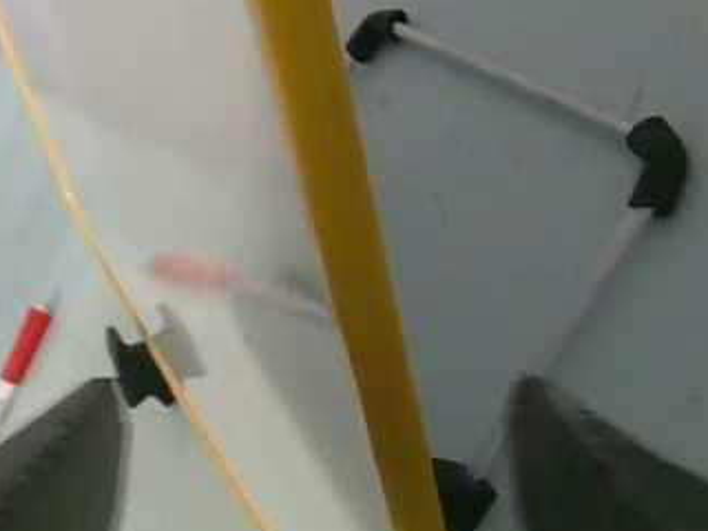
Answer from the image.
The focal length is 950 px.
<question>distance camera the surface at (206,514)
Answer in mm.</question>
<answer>About 330 mm</answer>
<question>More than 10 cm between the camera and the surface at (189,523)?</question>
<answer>Yes</answer>
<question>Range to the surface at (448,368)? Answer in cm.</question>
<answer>About 26.8 cm</answer>
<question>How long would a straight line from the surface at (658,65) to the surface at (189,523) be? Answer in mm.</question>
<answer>About 218 mm</answer>
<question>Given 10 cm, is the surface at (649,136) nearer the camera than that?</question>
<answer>No</answer>
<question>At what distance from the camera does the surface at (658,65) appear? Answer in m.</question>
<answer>About 0.248 m</answer>
